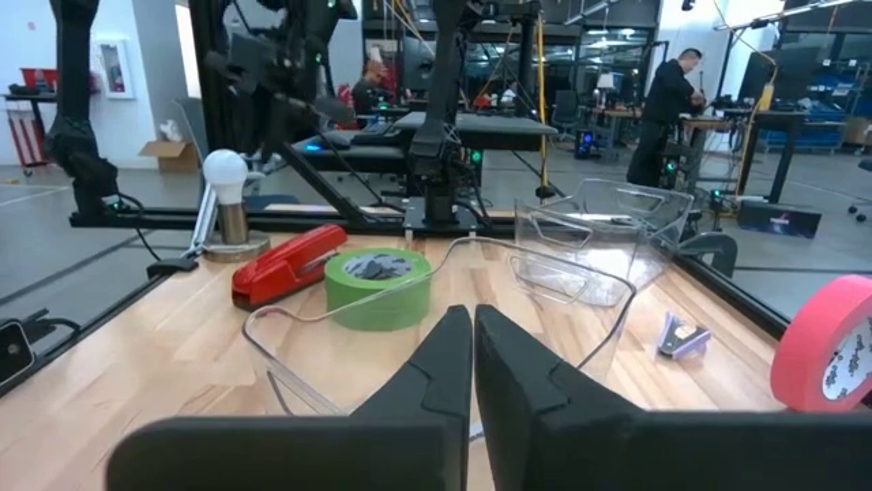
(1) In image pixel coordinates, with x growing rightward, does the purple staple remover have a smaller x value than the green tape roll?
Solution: no
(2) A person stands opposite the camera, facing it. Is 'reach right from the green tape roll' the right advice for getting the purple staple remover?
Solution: no
